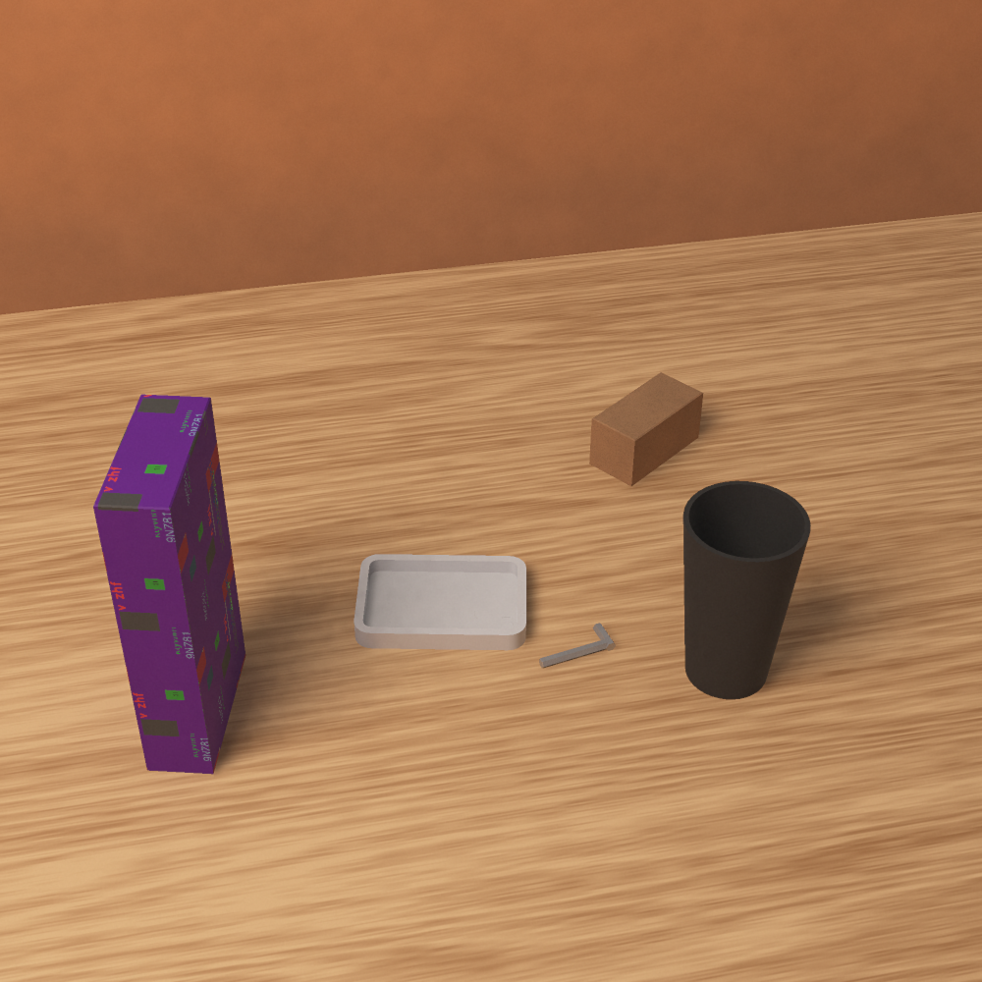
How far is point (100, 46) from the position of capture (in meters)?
1.20

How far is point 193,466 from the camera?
76.1 centimetres

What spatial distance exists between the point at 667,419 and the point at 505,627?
0.20 metres

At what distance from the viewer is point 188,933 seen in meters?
0.76

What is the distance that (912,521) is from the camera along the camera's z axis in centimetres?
100.4

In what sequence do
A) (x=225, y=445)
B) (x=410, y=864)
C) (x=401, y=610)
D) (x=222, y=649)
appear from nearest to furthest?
(x=410, y=864), (x=222, y=649), (x=401, y=610), (x=225, y=445)

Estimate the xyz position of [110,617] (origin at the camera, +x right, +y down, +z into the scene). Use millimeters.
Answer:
(-230, 76, 932)

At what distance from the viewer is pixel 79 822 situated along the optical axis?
2.658 ft

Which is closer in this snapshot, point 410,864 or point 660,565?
point 410,864

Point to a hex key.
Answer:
[580, 650]

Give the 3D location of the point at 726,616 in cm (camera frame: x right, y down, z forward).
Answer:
(12.7, 6.8, 83.3)

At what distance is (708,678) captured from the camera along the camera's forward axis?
2.865 ft

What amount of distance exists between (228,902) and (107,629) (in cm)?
21.9

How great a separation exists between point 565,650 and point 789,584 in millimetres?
149

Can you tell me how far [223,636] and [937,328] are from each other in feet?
2.07

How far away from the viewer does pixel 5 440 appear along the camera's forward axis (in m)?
1.07

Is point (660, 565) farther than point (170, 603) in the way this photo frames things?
Yes

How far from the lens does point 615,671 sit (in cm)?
89.8
